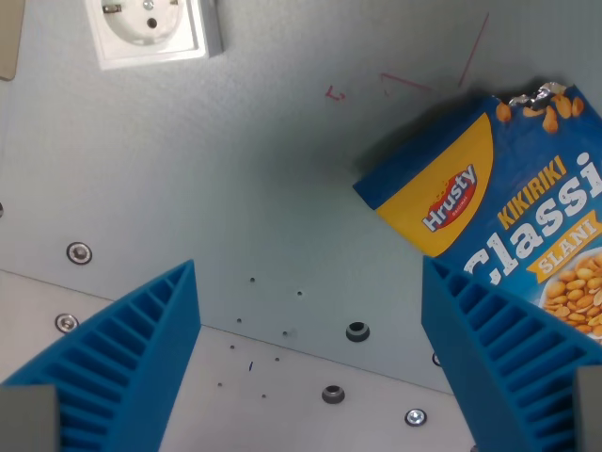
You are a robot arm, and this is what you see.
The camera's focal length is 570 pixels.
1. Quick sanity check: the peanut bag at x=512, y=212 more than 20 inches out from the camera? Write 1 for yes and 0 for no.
0
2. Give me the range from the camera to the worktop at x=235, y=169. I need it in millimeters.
~343 millimeters
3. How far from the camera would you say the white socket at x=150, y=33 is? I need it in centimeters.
~28 centimeters
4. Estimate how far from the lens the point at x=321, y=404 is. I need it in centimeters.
~42 centimeters
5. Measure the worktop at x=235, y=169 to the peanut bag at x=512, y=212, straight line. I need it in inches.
~6 inches
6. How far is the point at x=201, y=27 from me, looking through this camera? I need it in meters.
~0.28 meters
